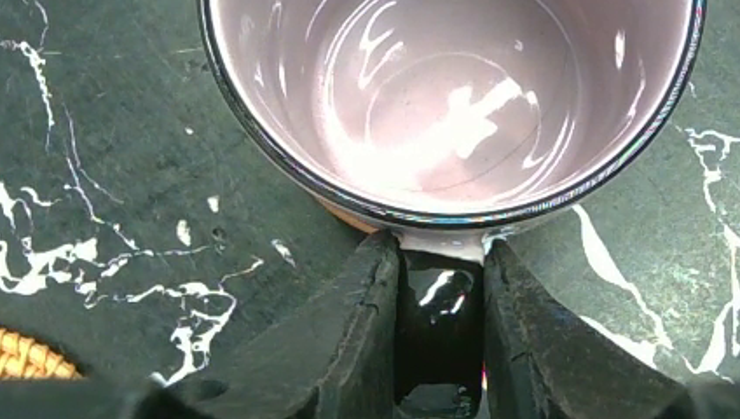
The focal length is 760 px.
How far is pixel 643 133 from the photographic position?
119 millimetres

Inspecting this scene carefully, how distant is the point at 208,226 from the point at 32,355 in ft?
0.189

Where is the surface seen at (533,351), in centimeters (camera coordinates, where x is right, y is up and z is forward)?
(1.9, -1.6, 8.7)

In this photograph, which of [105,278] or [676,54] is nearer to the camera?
[676,54]

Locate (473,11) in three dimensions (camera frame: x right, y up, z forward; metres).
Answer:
(0.024, 0.046, 0.171)

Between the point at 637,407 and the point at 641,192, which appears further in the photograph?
the point at 641,192

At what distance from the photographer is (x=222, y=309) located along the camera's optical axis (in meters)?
0.221

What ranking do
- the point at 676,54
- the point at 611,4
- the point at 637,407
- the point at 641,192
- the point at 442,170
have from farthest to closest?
the point at 641,192
the point at 442,170
the point at 611,4
the point at 676,54
the point at 637,407

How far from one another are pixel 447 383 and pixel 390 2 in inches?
3.44

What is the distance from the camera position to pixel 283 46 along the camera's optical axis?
15.5 cm

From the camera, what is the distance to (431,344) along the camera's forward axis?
0.128 meters

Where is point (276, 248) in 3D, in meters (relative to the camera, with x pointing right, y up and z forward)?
(-0.026, -0.011, 0.221)

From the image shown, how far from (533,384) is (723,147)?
0.167 metres

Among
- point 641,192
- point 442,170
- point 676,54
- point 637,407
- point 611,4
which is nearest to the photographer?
point 637,407

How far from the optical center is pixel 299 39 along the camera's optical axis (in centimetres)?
16.0

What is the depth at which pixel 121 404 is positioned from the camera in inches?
1.41

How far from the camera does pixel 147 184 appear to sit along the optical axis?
225 millimetres

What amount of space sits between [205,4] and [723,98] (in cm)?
15.8

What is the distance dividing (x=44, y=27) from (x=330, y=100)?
109 mm

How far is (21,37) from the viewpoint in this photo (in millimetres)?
231

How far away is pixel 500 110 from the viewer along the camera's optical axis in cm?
17.4

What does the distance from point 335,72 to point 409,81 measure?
1.8 cm

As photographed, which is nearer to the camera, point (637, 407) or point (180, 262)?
point (637, 407)
